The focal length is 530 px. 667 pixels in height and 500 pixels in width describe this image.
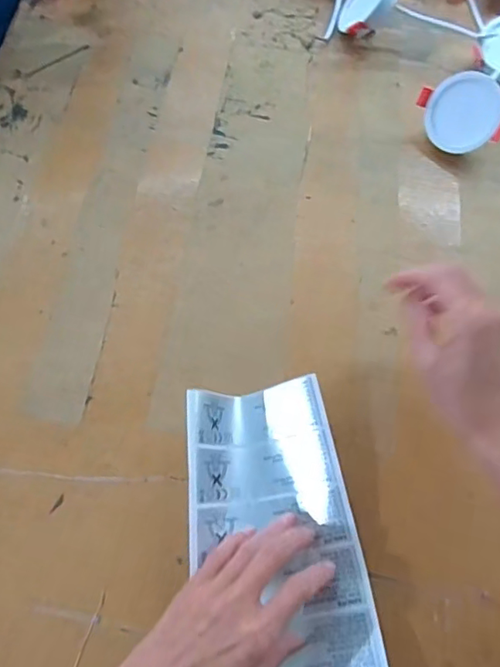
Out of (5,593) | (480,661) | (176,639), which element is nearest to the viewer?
(176,639)

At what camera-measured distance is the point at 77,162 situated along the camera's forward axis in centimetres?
54.6

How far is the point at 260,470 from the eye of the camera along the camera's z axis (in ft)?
1.361

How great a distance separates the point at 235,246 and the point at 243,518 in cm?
24.6

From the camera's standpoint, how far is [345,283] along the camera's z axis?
0.487m

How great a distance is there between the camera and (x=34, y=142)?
566mm

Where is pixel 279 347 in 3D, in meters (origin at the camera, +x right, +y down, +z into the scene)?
(0.026, 0.012, 0.466)

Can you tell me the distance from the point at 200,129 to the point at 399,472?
0.399 meters

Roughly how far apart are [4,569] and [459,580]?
0.335 m

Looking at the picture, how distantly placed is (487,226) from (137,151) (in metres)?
0.359

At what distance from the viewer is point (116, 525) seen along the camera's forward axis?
405 mm

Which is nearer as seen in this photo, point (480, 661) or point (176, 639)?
point (176, 639)

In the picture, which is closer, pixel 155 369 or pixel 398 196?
pixel 155 369

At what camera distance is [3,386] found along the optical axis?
0.456 meters

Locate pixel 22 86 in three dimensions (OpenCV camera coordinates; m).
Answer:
(-0.250, -0.271, 0.595)

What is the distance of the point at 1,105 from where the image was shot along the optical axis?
587 mm

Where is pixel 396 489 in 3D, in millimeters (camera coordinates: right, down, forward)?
(115, 123, 412)

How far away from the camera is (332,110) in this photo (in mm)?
570

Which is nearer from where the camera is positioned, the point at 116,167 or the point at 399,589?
the point at 399,589

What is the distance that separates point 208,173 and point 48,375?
251 millimetres

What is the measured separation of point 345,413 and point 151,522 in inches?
6.93

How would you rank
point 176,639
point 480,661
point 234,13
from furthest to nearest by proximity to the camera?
point 234,13, point 480,661, point 176,639

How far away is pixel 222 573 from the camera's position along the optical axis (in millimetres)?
341
